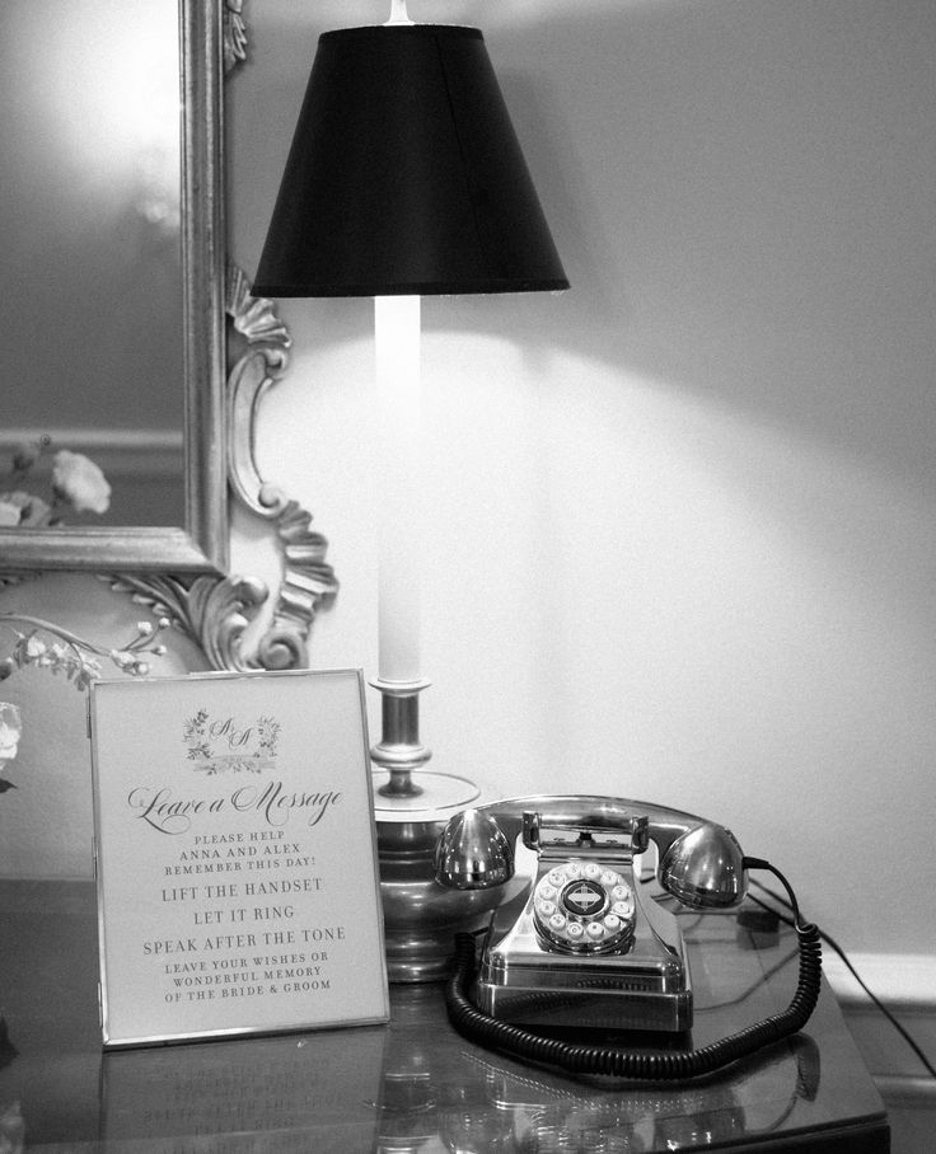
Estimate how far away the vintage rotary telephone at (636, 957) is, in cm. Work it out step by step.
Edge pixels: (451, 973), (823, 971)
Actual size parallel to the image plane ≈ 31.2 cm
Size in the image = √((823 - 451)² + (973 - 971)²) = 372 px
Focal length ≈ 1340 px
Depth = focal length · actual size / size in the image = 1340 · 31.2 / 372 = 112.4 cm
